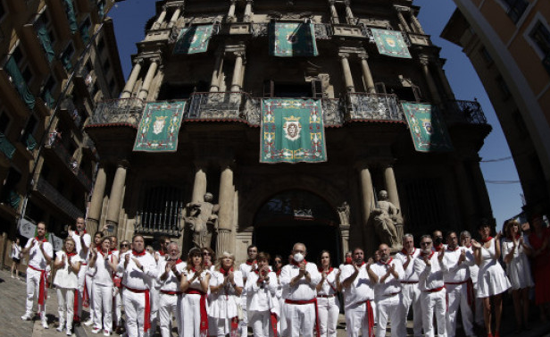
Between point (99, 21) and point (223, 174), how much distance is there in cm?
1895

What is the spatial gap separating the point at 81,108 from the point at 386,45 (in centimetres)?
2166

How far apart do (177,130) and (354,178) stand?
23.4 ft

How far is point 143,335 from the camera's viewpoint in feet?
20.3

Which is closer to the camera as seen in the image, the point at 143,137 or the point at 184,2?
the point at 143,137

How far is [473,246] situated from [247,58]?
13976 millimetres

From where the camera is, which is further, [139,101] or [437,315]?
[139,101]

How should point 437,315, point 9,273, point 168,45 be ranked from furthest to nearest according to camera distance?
1. point 168,45
2. point 9,273
3. point 437,315

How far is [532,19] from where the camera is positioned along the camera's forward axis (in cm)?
1404

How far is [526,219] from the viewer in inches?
595

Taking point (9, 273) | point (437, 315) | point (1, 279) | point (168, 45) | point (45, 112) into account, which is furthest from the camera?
point (45, 112)

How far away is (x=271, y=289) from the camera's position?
6.57 metres

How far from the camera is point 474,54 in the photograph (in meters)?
19.8

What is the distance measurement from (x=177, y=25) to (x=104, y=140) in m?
8.08

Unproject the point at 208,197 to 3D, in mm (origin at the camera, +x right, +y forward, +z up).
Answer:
(-2283, 12591, -972)

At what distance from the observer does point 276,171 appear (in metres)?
14.8

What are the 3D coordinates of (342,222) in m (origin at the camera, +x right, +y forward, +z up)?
(2.59, 13.92, -2.04)

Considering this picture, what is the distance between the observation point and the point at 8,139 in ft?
57.9

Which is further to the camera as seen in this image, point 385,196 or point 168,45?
point 168,45

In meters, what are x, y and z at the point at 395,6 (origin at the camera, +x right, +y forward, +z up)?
(6.92, 20.21, 9.24)

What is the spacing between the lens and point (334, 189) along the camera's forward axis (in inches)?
567

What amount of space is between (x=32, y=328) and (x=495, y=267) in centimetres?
837

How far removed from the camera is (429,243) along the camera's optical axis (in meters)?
6.42
